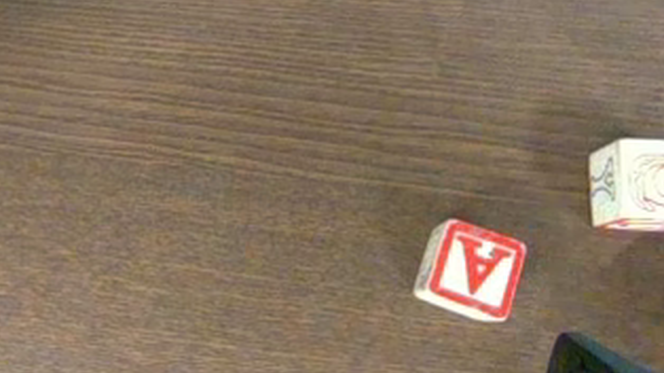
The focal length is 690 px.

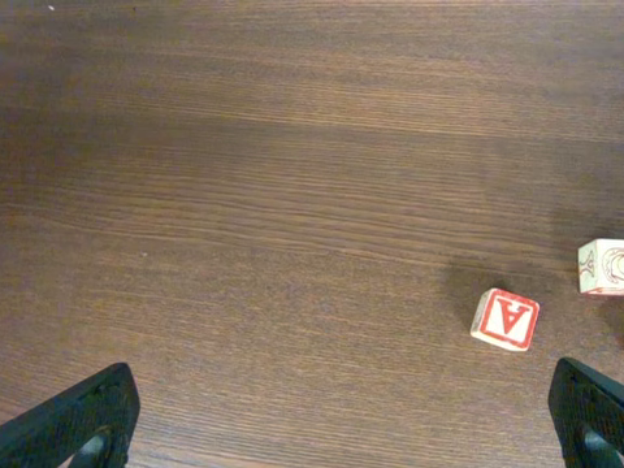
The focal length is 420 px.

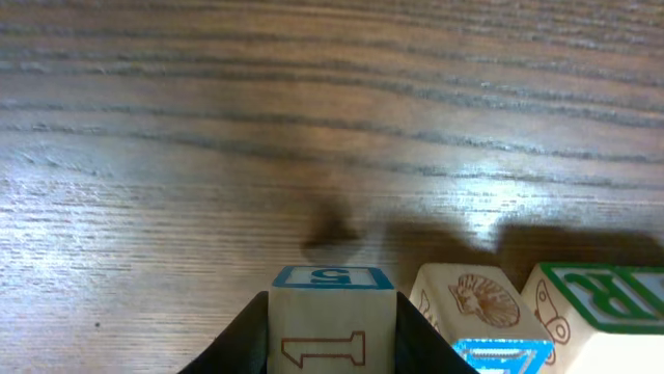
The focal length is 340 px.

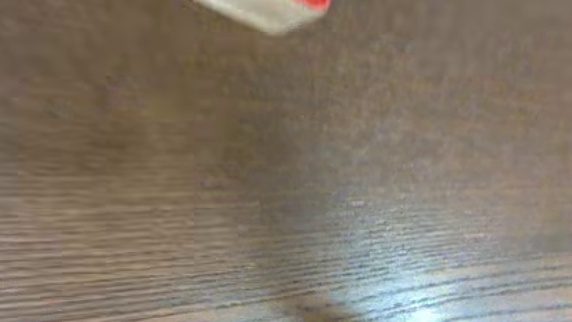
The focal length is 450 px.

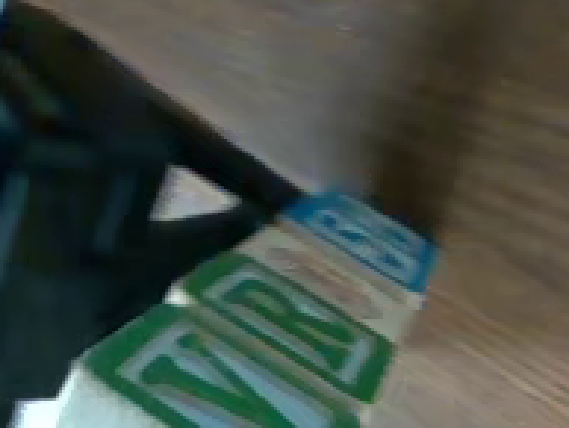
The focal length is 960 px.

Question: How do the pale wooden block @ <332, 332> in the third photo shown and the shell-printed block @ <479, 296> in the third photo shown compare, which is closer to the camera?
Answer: pale wooden block

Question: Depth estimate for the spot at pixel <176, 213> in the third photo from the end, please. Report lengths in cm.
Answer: 10.0

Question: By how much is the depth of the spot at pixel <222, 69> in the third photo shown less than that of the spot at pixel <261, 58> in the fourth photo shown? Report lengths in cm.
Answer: 5.7

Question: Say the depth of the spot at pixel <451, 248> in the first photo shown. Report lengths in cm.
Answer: 27.3

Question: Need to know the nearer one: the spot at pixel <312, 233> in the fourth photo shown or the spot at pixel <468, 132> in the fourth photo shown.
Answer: spot at pixel <312, 233> in the fourth photo shown

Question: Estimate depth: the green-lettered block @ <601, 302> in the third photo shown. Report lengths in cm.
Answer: 10.3

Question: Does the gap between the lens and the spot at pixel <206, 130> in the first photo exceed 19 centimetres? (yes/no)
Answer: yes

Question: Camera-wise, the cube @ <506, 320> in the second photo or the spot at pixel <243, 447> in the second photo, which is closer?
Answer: cube @ <506, 320> in the second photo

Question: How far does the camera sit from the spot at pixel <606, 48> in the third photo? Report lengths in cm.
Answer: 8.5

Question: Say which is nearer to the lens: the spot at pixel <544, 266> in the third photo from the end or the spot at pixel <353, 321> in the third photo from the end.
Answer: spot at pixel <353, 321> in the third photo from the end

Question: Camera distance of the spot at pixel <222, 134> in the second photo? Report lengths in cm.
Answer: 35.9

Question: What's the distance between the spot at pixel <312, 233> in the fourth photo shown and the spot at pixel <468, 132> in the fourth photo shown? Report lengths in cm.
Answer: 7.5

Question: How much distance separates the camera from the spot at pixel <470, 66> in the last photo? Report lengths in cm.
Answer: 23.5

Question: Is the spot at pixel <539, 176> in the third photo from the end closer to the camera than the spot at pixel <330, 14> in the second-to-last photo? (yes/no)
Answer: yes

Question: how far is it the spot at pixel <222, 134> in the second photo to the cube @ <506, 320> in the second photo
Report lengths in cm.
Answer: 26.0

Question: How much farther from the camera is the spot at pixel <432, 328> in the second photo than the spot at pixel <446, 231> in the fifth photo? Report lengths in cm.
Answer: 5.0

